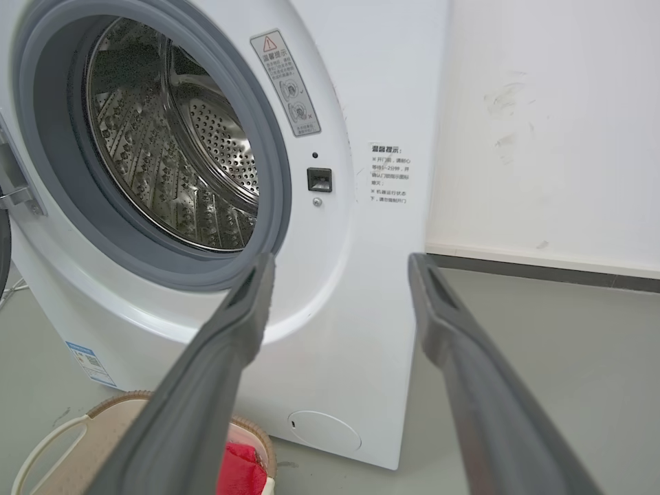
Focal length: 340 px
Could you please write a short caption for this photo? A gripper reaches toward a white front-loading washing machine, with a basket on the floor nearby.
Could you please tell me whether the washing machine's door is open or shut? It is open.
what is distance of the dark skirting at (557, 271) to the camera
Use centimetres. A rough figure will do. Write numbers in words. Eighty-seven centimetres.
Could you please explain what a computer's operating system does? It manages the computer's hardware and lets other programs run and share its resources.
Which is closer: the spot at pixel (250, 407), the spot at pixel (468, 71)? The spot at pixel (250, 407).
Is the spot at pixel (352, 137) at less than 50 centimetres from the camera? Yes.
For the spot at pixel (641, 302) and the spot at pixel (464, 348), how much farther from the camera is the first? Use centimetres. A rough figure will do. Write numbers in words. Seventy-one centimetres.
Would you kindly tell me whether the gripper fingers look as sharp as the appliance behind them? No, the gripper fingers look blurrier than the appliance behind them.
